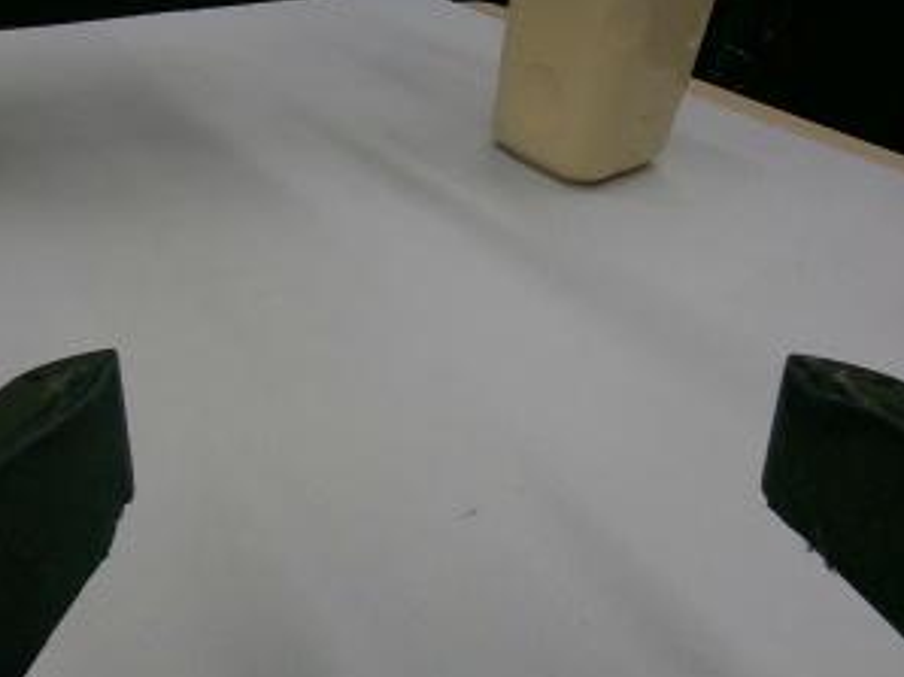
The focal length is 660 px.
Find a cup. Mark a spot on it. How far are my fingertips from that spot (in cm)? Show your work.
Where the fingertips would meet: at (442, 371), depth ~ 11.2 cm
Cup: at (599, 71), depth ~ 31.5 cm
Ahead = object depth - fingertip depth = 31.5 - 11.2 = 20.3 cm
Right of the fingertips ~ 9.1 cm
Down from the fingertips ~ -13.2 cm
Straight-line distance = sqrt(ahead**2 + right**2 + down**2) = sqrt(20.3**2 + 9.1**2 + (-13.2)**2) = 25.9 cm
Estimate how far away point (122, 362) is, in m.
0.235
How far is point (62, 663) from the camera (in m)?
0.155
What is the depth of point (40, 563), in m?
0.067
